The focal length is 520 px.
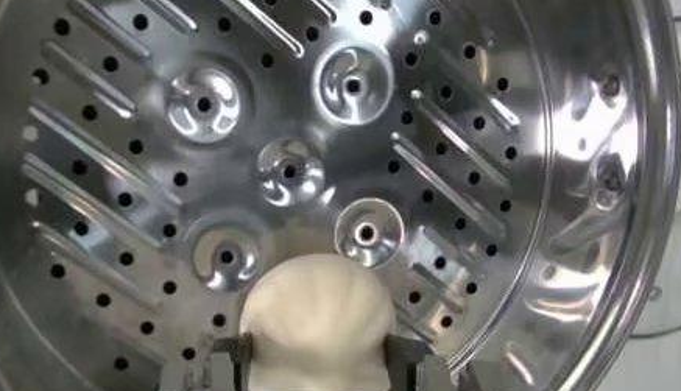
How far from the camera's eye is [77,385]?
0.221 m

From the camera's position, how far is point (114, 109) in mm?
229

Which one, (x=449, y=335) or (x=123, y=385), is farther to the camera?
(x=449, y=335)

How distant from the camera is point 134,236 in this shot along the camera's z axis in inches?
9.45

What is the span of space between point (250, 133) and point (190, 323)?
0.328 ft

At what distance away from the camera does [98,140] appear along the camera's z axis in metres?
0.229

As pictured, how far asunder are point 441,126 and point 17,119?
7.87 inches

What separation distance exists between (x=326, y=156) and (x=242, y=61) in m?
0.061

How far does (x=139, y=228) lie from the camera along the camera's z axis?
0.788 feet

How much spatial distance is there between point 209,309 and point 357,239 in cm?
8.4

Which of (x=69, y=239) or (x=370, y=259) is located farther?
(x=370, y=259)

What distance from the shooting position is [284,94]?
0.250m

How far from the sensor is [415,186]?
0.897 ft

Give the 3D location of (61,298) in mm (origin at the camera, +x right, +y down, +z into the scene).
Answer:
(-132, 49, 231)

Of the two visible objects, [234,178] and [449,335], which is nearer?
[234,178]

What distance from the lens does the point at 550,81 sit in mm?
275

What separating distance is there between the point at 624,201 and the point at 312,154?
0.142 meters

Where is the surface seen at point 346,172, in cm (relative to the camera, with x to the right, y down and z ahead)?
(0.3, -1.1, 26.4)

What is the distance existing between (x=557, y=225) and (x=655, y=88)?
8.2cm

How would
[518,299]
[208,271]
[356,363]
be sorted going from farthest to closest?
[518,299] > [208,271] > [356,363]

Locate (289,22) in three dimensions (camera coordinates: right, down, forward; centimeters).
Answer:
(-2.5, -8.0, 24.5)

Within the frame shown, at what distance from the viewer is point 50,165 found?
224 mm

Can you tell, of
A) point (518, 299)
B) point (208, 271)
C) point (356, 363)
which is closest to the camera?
point (356, 363)
